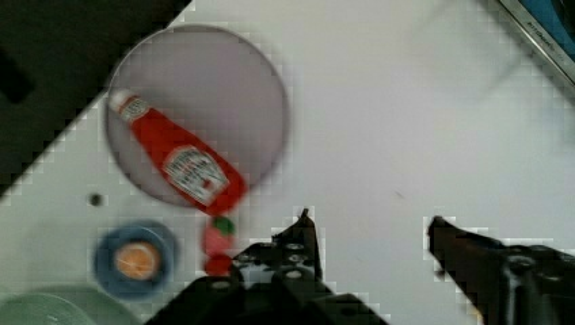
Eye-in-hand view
> Camera-to-surface at (106, 123) range?
(A) 0.559 m
(B) 0.228 m
(C) 0.875 m
(D) 0.357 m
A
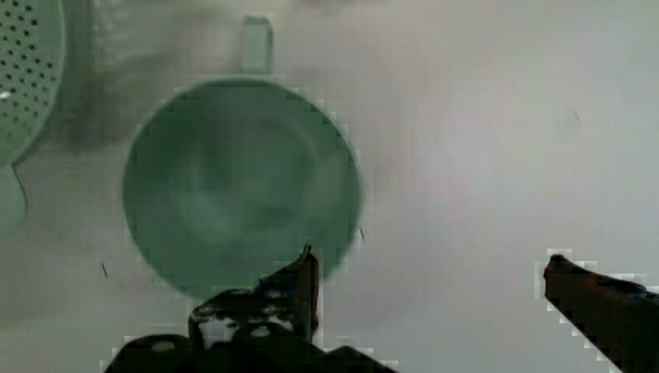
> Camera-to-surface at (134, 358) range?
(A) 0.419 m
(B) 0.091 m
(C) 0.042 m
(D) 0.195 m
B
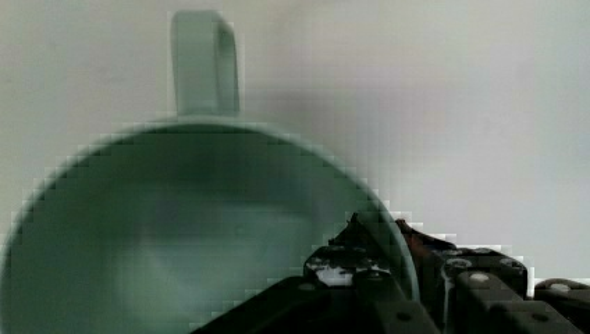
> Camera-to-surface at (75, 34) range?
(A) 0.194 m
(B) 0.531 m
(C) 0.321 m
A
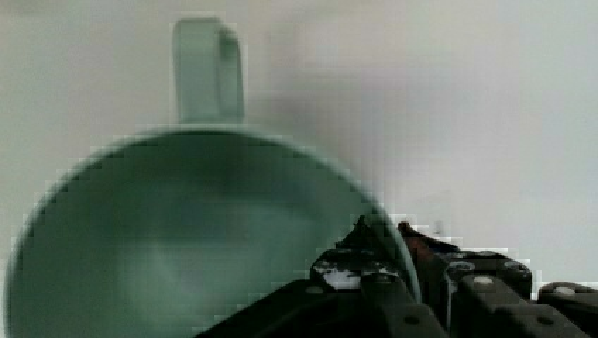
> Camera-to-surface at (470, 265) range?
(A) 0.129 m
(B) 0.717 m
(C) 0.404 m
(D) 0.228 m
A
